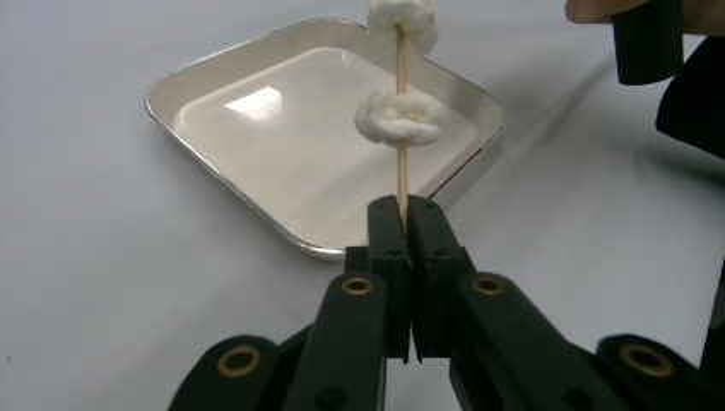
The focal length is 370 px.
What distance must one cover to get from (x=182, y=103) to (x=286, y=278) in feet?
0.40

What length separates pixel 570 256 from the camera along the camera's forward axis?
0.17 metres

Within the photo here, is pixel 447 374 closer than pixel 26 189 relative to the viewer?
Yes

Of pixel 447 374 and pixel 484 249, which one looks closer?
pixel 447 374

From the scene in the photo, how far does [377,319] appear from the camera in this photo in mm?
61

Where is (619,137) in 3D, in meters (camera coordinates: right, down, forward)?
(0.167, -0.044, 0.240)

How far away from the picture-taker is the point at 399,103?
11.6 centimetres

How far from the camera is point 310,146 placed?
198 mm

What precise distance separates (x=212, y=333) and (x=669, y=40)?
22.4 cm

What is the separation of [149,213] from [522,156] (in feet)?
0.65

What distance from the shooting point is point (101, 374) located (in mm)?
121

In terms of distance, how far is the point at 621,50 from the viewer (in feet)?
0.56

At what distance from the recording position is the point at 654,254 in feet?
0.59

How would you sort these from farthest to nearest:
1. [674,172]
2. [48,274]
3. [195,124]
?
1. [674,172]
2. [195,124]
3. [48,274]

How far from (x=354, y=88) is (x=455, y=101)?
0.06 metres

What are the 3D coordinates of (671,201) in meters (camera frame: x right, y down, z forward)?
(0.173, -0.003, 0.206)

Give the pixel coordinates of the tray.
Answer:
[262,209]

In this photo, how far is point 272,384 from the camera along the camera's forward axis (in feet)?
0.18
